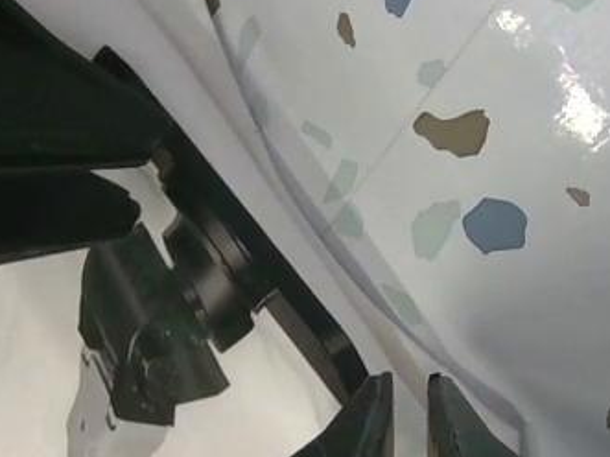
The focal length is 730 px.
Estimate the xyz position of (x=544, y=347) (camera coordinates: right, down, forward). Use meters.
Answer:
(0.050, 0.025, 0.145)

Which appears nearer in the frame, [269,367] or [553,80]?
[553,80]

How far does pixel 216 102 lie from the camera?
203 mm

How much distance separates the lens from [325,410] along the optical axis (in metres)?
0.174

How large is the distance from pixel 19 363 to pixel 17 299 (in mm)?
23

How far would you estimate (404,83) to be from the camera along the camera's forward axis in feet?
0.531

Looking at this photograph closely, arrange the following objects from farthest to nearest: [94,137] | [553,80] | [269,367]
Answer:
[269,367] > [94,137] > [553,80]

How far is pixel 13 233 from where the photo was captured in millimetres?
180

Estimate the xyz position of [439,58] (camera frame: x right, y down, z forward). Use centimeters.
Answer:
(2.8, -3.6, 15.4)

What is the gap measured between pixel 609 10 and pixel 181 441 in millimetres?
155

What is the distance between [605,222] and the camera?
0.131 meters

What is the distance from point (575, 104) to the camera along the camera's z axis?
133 mm

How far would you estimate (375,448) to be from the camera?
104mm

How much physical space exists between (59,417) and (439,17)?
0.181 meters

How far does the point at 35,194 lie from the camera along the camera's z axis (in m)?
0.187

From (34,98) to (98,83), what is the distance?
15mm

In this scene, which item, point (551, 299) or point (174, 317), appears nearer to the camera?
point (551, 299)

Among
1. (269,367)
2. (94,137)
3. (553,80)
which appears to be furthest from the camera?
(269,367)

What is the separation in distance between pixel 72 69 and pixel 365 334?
0.087 metres

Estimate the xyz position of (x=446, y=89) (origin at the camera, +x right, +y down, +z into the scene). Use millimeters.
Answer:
(30, -29, 154)

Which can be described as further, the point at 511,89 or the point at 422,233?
the point at 422,233

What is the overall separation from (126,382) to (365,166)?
0.325ft

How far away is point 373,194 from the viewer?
0.174 metres
